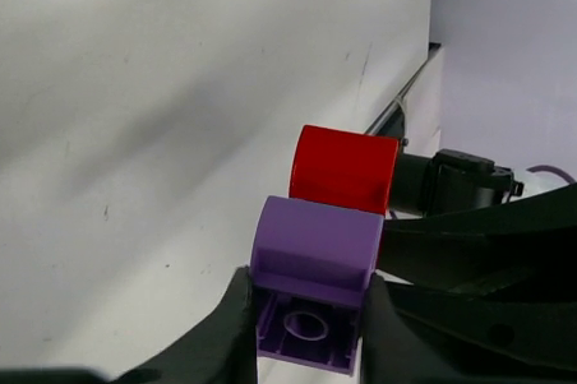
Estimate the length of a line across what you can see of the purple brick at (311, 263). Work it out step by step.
Physical span ≈ 4.4 cm
Opposite edges: (292, 360), (324, 206)
Apparent span = √((324 − 292)² + (360 − 206)²) = 157 px
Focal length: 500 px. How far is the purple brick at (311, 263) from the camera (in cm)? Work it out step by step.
Depth = focal length × physical span / apparent span = 500 × 4.4 / 157 = 14.0 cm
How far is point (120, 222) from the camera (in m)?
0.23
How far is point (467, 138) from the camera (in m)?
0.79
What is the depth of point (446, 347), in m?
0.16
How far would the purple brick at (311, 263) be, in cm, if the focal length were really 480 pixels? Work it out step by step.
Depth = focal length × physical span / apparent span = 480 × 4.4 / 157 = 13.5 cm
